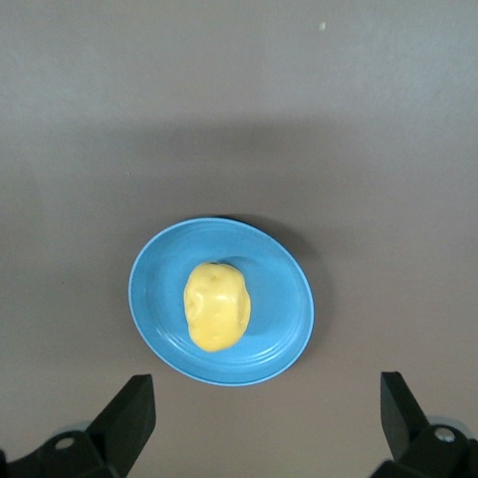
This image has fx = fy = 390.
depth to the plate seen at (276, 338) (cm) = 43.2
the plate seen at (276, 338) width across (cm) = 20.1
